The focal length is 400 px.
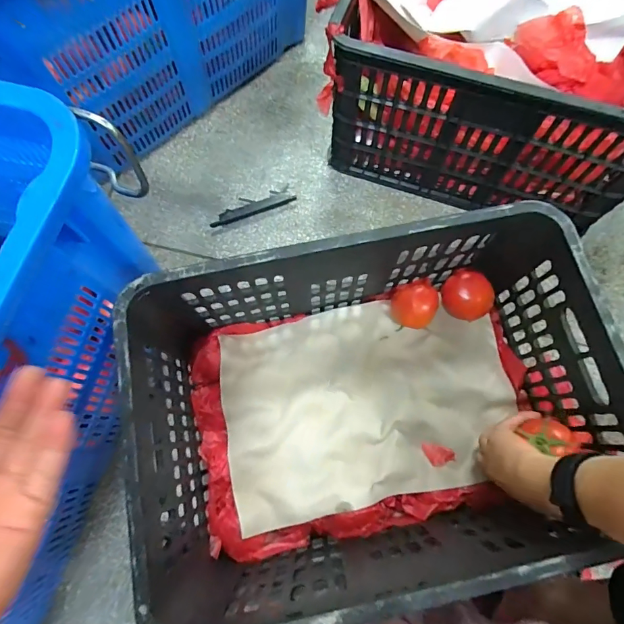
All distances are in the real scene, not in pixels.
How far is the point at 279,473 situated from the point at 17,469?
14.10 inches

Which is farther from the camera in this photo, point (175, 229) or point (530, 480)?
point (175, 229)

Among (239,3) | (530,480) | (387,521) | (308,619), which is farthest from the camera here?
(239,3)

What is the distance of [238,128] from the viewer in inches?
31.66

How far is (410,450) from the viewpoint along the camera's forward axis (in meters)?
0.551

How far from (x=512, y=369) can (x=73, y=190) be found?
1.899 ft

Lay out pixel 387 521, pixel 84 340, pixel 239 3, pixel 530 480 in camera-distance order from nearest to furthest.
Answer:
pixel 530 480 → pixel 84 340 → pixel 387 521 → pixel 239 3

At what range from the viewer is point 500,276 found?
0.545 metres

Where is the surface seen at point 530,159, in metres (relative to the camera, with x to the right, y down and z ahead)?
(0.327, -0.228, 0.599)

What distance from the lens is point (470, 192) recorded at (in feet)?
2.313

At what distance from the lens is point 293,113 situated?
0.811m

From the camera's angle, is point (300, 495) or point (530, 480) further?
point (300, 495)

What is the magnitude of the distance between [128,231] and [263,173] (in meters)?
0.337

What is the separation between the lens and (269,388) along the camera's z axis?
587 mm

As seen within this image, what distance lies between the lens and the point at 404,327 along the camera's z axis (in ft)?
1.955

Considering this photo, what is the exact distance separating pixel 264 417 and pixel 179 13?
624mm

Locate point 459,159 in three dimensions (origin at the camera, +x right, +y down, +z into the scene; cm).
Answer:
(23.9, -24.7, 64.9)

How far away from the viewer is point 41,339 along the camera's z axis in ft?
1.226

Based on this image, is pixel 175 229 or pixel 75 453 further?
pixel 175 229

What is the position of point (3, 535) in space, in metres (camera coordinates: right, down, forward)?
(-0.159, 0.115, 0.206)

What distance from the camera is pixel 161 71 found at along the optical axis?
26.31 inches

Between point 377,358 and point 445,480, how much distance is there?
0.186 metres

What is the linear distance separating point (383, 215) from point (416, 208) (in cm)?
6.0
